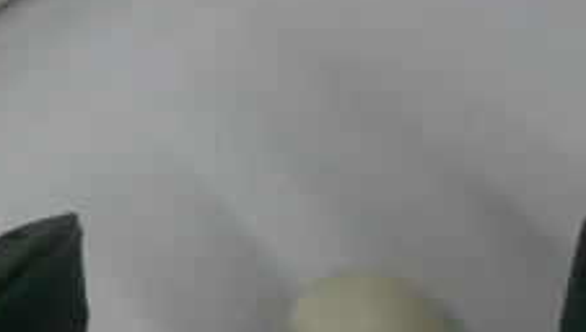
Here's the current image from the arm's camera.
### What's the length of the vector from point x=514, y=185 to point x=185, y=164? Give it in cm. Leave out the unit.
10.4

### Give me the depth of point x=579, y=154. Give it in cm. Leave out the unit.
17.8

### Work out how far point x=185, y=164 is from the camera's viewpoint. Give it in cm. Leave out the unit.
18.8

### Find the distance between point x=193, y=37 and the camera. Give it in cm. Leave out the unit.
21.5

